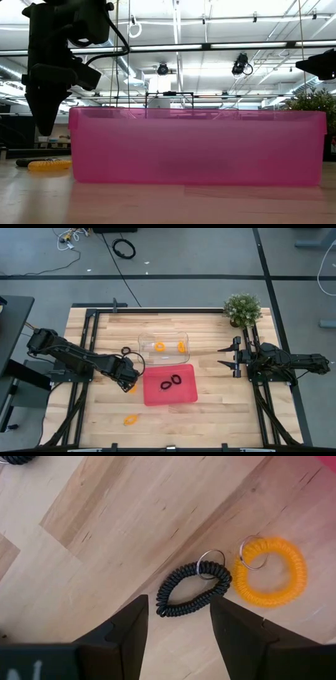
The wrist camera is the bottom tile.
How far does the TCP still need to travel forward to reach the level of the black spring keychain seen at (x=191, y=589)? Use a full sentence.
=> The remaining forward travel before the fingers are even with the black spring keychain seen at (x=191, y=589) is 5.0 cm.
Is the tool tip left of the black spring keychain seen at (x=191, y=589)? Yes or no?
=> yes
